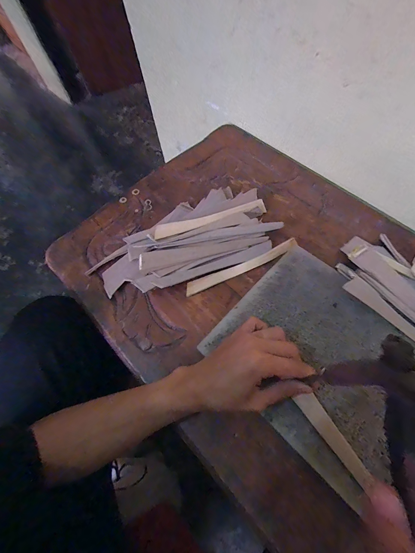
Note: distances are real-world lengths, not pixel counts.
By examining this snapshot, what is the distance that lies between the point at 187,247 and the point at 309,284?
0.18 metres

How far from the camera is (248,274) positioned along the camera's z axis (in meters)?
0.39

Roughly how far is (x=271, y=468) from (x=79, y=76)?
1.74m

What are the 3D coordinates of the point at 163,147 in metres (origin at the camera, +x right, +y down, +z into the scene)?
(-0.148, -0.439, 0.877)

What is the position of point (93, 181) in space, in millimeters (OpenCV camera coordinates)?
(-452, -375, 1022)

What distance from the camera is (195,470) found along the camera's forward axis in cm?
61.9

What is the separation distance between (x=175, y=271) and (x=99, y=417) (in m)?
0.20

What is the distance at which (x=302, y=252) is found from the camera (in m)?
0.38

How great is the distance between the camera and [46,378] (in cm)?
83.6

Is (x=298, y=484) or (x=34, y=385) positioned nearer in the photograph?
(x=298, y=484)

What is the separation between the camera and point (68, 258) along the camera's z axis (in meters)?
0.42

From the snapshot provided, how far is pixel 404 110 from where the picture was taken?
0.33 meters

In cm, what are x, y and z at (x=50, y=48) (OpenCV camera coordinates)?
(-63.4, -91.9, 103.9)

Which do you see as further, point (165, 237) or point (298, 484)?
point (165, 237)

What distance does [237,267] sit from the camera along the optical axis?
389 mm

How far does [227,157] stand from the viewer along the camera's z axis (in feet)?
1.66

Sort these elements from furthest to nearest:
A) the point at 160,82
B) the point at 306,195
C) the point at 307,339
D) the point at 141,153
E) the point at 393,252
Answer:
the point at 141,153 > the point at 160,82 > the point at 306,195 > the point at 393,252 > the point at 307,339

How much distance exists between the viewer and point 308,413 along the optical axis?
11.33 inches

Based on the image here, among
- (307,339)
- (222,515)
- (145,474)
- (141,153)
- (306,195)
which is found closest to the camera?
(307,339)

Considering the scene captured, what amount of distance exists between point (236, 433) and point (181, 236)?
0.27 m

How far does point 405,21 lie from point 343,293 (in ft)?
1.01

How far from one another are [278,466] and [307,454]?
0.128 feet

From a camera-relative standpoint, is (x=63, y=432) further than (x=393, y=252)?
No
